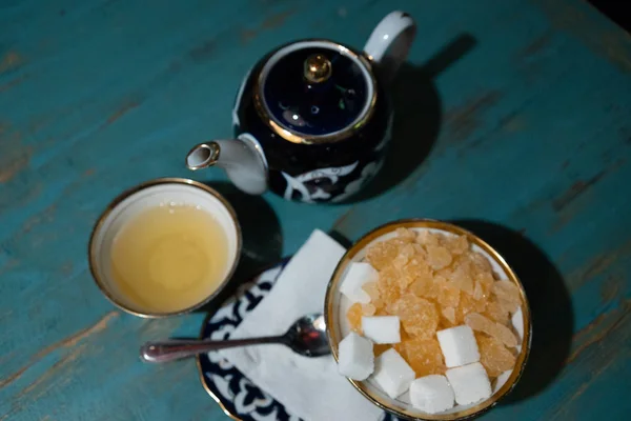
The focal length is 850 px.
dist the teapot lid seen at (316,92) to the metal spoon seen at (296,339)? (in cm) About 15 centimeters.
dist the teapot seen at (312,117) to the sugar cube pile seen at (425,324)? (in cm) About 14 centimeters.
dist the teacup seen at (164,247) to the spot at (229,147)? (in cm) About 10 centimeters.
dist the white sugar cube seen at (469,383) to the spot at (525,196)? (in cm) About 17 centimeters.
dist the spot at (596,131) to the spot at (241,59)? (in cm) About 27 centimeters.
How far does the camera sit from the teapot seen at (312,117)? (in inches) Roughly 20 inches from the viewpoint.
